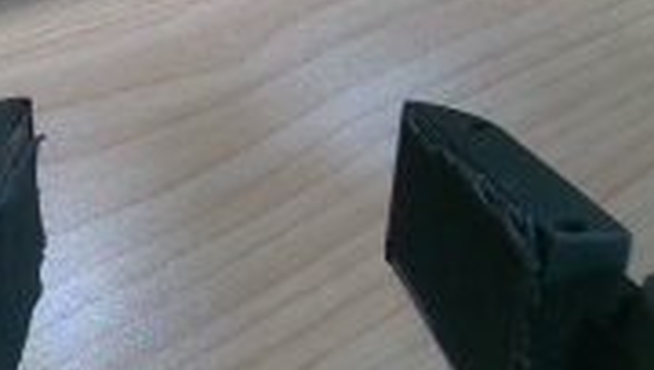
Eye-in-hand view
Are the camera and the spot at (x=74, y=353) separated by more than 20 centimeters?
no
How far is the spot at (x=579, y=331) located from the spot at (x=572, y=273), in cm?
0.7 centimeters
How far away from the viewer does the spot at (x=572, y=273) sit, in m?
0.083 meters
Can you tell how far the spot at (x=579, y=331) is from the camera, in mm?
85 millimeters
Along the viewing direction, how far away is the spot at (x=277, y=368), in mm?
154 millimeters
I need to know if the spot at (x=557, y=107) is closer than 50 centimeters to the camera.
yes
